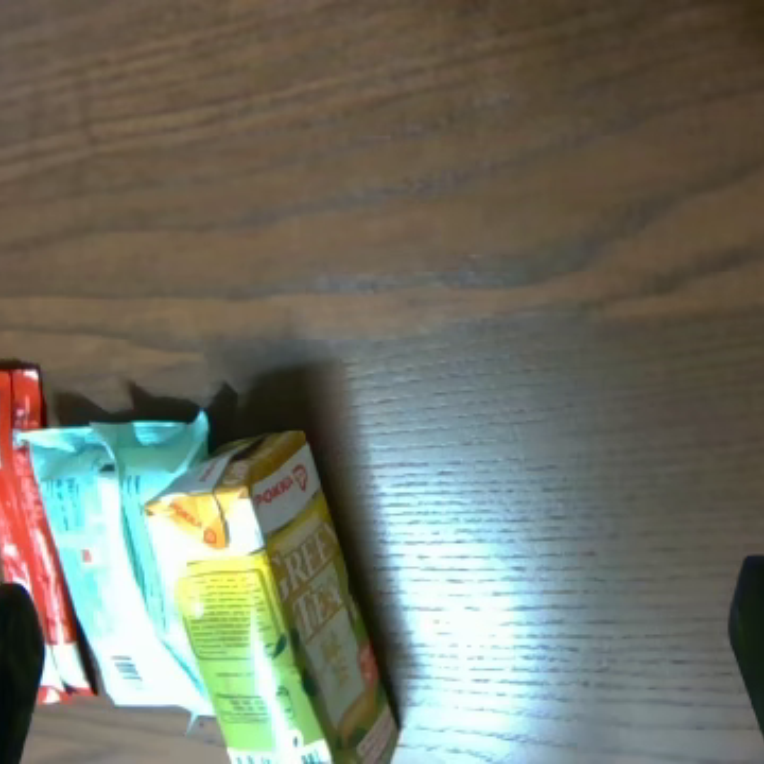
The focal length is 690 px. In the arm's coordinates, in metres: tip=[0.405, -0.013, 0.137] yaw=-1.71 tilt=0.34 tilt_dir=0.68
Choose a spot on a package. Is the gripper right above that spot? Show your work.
Package: pixel (253, 563)
Going straight down, the gripper lands at: (478, 400)
Error right in the picture ≈ -0.061 m
Error up in the picture ≈ -0.044 m
Picture right, in the arm's axes = (cos(yaw), sin(yaw)) = (cos(-1.71), sin(-1.71)) = (-0.139, -0.990)
Picture up, in the arm's axes = (-sin(yaw), cos(yaw)) = (0.990, -0.139)
Move = error right × picture right + error up × picture up = -0.061 × (-0.139, -0.990) + (-0.044) × (0.990, -0.139) = (-0.035, 0.067) m
Goal = tip + move = (0.405, -0.013) + (-0.035, 0.067) = (0.370, 0.054) m
Length of the move = √((-0.035)² + 0.067²) = 0.076 m
Lined up (within 0.02 m)? 0.076 ≥ 0.02, so no
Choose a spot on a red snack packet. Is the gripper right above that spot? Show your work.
Red snack packet: pixel (3, 393)
Going straight down, the gripper lands at: (478, 400)
Error right in the picture ≈ -0.193 m
Error up in the picture ≈ -0.009 m
Picture right, in the arm's axes = (cos(yaw), sin(yaw)) = (cos(-1.71), sin(-1.71)) = (-0.139, -0.990)
Picture up, in the arm's axes = (-sin(yaw), cos(yaw)) = (0.990, -0.139)
Move = error right × picture right + error up × picture up = -0.193 × (-0.139, -0.990) + (-0.009) × (0.990, -0.139) = (0.018, 0.192) m
Goal = tip + move = (0.405, -0.013) + (0.018, 0.192) = (0.423, 0.179) m
Length of the move = √(0.018² + 0.192²) = 0.193 m
Lined up (within 0.02 m)? 0.193 ≥ 0.02, so no
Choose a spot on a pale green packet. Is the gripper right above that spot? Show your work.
Pale green packet: pixel (107, 465)
Going straight down, the gripper lands at: (478, 400)
Error right in the picture ≈ -0.132 m
Error up in the picture ≈ -0.029 m
Picture right, in the arm's axes = (cos(yaw), sin(yaw)) = (cos(-1.71), sin(-1.71)) = (-0.139, -0.990)
Picture up, in the arm's axes = (-sin(yaw), cos(yaw)) = (0.990, -0.139)
Move = error right × picture right + error up × picture up = -0.132 × (-0.139, -0.990) + (-0.029) × (0.990, -0.139) = (-0.010, 0.135) m
Goal = tip + move = (0.405, -0.013) + (-0.010, 0.135) = (0.395, 0.122) m
Length of the move = √((-0.010)² + 0.135²) = 0.135 m
Lined up (within 0.02 m)? 0.135 ≥ 0.02, so no
